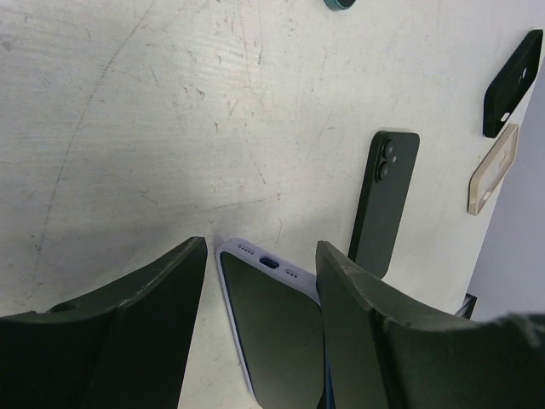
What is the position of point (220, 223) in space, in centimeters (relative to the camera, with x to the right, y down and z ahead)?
(-2.8, 0.8, 18.3)

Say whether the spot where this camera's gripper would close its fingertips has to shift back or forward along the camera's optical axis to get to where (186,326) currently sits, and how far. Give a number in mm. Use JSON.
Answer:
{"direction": "back", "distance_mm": 29}

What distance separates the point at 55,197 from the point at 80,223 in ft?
0.047

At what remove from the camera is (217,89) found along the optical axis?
157 mm

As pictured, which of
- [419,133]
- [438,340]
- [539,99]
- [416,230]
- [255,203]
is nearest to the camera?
[438,340]

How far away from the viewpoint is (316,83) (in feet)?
0.657

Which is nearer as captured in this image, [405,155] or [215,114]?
[215,114]

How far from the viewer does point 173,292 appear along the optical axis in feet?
0.343

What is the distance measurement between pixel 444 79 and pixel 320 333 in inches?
11.20

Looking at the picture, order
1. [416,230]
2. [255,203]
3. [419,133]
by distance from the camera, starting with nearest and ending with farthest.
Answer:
[255,203] → [419,133] → [416,230]

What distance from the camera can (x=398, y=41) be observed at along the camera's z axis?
244 millimetres

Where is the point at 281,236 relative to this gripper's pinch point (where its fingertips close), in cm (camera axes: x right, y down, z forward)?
(1.2, 0.1, 7.2)

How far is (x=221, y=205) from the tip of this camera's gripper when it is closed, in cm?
4.2

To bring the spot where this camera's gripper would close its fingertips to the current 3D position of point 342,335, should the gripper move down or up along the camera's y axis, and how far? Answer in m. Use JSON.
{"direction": "down", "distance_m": 0.018}

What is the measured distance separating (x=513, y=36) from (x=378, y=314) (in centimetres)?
49.4

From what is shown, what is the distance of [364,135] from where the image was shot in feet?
0.824

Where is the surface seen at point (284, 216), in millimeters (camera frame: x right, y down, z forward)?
(9, 5, 218)

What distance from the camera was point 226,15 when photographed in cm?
14.9

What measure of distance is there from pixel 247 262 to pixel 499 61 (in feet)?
1.388

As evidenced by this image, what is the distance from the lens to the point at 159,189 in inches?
6.02

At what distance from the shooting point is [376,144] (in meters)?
0.258

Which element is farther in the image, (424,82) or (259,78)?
(424,82)

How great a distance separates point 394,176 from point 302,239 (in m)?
0.110

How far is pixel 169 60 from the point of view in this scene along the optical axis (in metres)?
0.138

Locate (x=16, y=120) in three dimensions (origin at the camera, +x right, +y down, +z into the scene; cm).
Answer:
(-8.5, -2.9, 11.0)

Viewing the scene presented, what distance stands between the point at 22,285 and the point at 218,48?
126 millimetres
